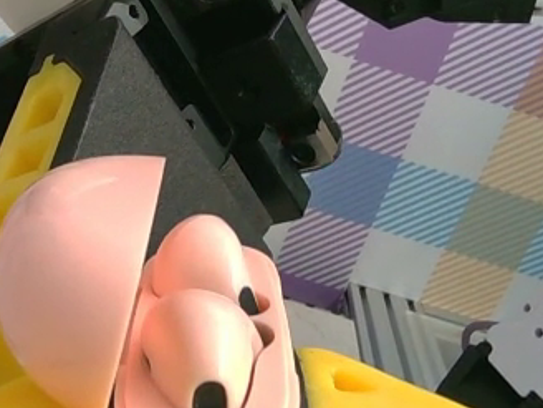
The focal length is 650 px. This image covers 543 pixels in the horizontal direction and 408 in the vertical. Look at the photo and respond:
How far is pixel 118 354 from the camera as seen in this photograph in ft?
0.210

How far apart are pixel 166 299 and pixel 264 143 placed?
8.1cm

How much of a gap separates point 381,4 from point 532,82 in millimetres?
530

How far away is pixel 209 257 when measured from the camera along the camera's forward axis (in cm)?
7.5

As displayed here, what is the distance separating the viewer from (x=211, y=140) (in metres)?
0.137

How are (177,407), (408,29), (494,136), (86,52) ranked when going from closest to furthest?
(177,407) < (86,52) < (408,29) < (494,136)

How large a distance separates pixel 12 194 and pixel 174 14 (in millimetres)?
56

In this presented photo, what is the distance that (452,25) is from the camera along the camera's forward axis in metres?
0.662

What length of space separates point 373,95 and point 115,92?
0.607 m

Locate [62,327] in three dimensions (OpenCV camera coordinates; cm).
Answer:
(-2.0, 1.2, 6.3)

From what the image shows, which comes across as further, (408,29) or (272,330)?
(408,29)

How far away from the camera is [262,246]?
13.5cm

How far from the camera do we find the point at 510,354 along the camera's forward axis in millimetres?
431

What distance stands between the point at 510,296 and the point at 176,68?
73.7cm

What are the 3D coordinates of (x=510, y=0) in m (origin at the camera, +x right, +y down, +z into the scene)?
(0.086, -0.073, 0.237)

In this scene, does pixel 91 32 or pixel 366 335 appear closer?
pixel 91 32

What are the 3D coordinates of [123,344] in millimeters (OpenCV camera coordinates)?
(-15, 14, 64)

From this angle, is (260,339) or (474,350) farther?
(474,350)

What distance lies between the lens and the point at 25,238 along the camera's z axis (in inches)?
2.54

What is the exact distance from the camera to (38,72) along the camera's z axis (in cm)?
12.1

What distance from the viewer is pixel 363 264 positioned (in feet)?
2.553

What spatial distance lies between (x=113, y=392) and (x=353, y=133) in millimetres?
657

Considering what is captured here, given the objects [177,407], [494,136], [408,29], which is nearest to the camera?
[177,407]
